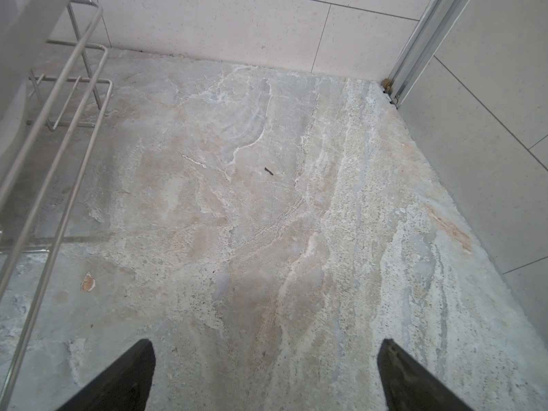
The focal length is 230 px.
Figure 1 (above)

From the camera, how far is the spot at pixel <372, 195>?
In camera coordinates, the spot at pixel <372, 195> has a depth of 0.247 meters.
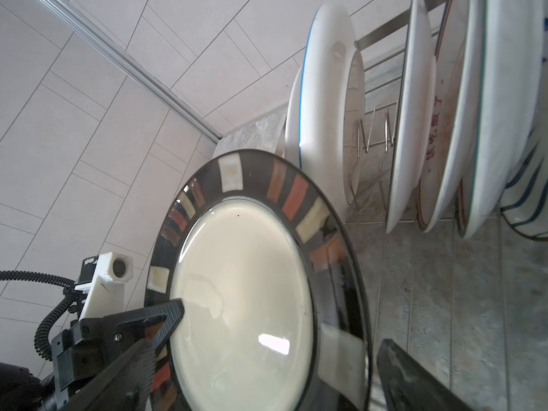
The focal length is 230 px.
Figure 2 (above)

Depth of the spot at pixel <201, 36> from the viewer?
The camera is separated from the spot at pixel <201, 36> by 0.535 meters.
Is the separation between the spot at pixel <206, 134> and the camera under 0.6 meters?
no
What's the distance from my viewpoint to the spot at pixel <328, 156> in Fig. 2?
The spot at pixel <328, 156> in Fig. 2 sits 0.174 meters from the camera.
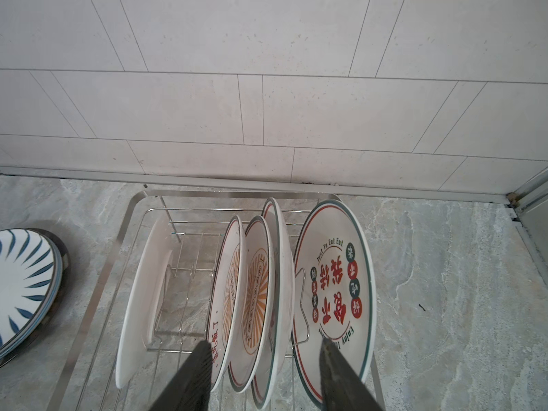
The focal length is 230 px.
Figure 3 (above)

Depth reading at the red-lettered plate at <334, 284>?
The depth of the red-lettered plate at <334, 284> is 0.258 meters.
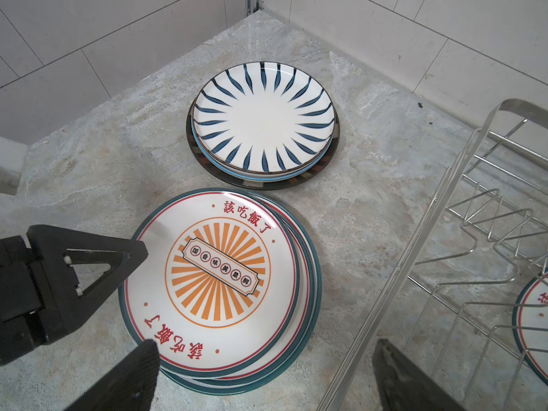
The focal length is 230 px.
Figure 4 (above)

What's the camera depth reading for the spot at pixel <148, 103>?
The spot at pixel <148, 103> lies at roughly 0.383 meters from the camera.
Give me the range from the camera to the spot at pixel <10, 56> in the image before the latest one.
The camera sees the spot at pixel <10, 56> in the image before the latest one at a depth of 0.338 meters.
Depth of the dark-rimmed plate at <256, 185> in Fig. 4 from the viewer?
The camera depth at the dark-rimmed plate at <256, 185> in Fig. 4 is 0.296 meters.
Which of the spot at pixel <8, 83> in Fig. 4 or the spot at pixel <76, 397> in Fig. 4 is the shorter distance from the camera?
Of the spot at pixel <8, 83> in Fig. 4 and the spot at pixel <76, 397> in Fig. 4, nearest the camera position is the spot at pixel <76, 397> in Fig. 4.
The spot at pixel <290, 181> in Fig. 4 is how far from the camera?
The range from the camera to the spot at pixel <290, 181> in Fig. 4 is 0.303 meters.
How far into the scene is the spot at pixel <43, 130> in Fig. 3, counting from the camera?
The depth of the spot at pixel <43, 130> in Fig. 3 is 0.439 meters.
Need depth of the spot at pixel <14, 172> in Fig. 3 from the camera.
Relative to the camera, the spot at pixel <14, 172> in Fig. 3 sits at a depth of 0.496 meters.
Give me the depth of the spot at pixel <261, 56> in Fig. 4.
The distance between the lens and the spot at pixel <261, 56> in Fig. 4 is 0.458 meters.
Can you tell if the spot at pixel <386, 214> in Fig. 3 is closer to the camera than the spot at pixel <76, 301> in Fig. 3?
no
